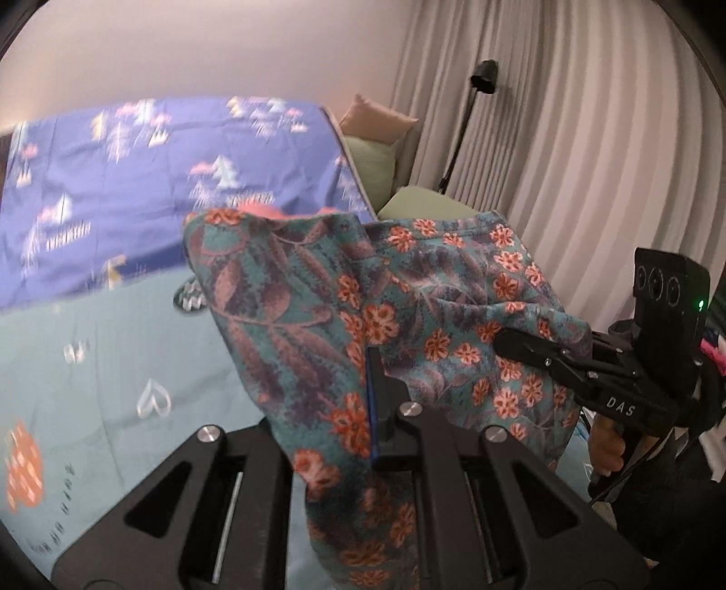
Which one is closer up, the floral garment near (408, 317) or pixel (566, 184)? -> the floral garment near (408, 317)
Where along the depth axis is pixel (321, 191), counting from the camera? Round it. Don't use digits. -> one hundred one centimetres
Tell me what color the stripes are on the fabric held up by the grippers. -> The fabric held up by the grippers has a floral and leaf pattern, not stripes.
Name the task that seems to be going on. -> Folding or spreading out cloth
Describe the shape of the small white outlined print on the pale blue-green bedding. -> A heart
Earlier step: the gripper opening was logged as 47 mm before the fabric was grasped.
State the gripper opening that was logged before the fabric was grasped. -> The gripper opening was logged as 47 mm.
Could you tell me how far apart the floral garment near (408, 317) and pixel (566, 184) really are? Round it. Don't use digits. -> one hundred twenty-one centimetres
